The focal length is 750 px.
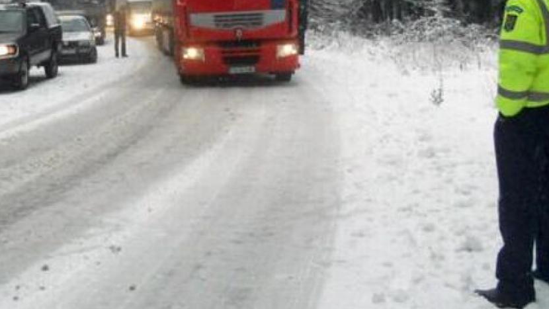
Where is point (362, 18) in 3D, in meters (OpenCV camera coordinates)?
(4.43, -6.89, 37.75)

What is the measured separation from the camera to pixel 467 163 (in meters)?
7.97

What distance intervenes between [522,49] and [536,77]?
0.67 ft

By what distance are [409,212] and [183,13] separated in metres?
10.5

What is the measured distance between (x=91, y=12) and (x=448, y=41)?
62.2 feet

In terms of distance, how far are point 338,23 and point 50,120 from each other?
23051mm

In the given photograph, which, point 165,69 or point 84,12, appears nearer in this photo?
point 165,69

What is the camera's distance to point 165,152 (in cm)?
981

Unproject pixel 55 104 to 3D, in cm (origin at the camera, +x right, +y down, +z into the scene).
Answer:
(-421, -95, 1451)

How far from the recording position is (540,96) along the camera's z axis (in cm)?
420

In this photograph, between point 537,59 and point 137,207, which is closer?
point 537,59

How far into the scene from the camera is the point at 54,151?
10.0 metres

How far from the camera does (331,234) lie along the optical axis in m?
6.17

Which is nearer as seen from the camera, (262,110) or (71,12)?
(262,110)

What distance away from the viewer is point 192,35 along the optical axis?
16028mm

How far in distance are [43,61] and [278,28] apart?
645 cm

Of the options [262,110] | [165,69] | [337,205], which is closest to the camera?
[337,205]

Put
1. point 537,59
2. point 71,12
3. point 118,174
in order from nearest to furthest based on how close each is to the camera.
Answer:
point 537,59
point 118,174
point 71,12

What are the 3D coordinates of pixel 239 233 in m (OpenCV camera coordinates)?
(-0.29, 0.66, 6.32)

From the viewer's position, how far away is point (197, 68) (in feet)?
53.3

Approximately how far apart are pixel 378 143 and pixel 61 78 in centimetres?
1240

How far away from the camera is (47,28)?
62.2 feet

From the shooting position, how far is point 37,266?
5624 mm
